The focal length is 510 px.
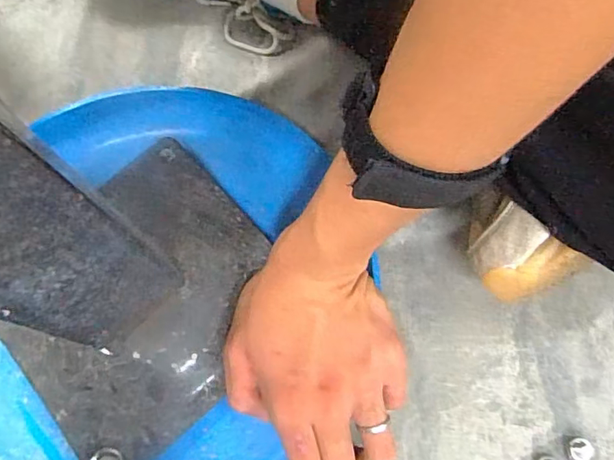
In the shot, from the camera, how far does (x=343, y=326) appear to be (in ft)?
0.92

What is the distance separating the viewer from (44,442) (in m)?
0.32

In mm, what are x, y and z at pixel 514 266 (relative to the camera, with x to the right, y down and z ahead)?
(108, 19, 262)

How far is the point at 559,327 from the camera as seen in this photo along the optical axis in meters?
0.33

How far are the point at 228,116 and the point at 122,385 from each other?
19.4 cm

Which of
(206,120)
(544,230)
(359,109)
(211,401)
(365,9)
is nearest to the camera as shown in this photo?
(359,109)

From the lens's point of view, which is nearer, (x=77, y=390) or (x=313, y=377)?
(x=313, y=377)

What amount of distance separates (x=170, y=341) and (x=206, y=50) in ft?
0.77

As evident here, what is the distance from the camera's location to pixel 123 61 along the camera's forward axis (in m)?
0.42

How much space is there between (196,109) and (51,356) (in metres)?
0.19

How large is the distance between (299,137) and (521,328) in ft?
0.64

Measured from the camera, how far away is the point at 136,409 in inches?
11.93

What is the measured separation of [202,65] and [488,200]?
0.25 m

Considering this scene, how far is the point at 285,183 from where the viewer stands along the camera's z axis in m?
0.36

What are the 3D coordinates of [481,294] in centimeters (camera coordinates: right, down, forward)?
(11.6, 4.3, 33.4)

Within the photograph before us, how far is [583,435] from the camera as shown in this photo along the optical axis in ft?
0.98

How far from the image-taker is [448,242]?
13.70 inches

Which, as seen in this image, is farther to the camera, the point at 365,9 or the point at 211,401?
the point at 365,9

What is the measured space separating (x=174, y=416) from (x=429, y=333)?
164 mm

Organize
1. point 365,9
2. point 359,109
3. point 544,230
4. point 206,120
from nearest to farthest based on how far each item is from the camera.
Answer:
1. point 359,109
2. point 544,230
3. point 365,9
4. point 206,120

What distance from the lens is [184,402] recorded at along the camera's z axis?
11.91 inches

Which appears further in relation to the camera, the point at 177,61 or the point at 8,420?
the point at 177,61

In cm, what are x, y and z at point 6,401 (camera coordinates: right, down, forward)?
(-18.7, 10.7, 33.0)
